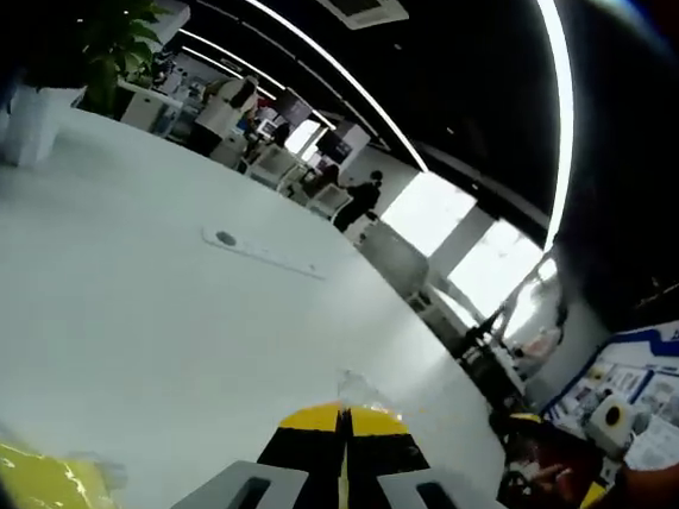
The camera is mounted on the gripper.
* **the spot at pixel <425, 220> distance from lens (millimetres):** 5139
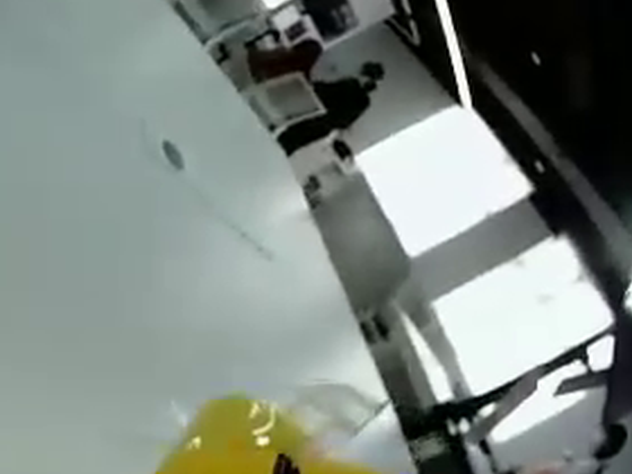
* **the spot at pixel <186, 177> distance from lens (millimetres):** 525
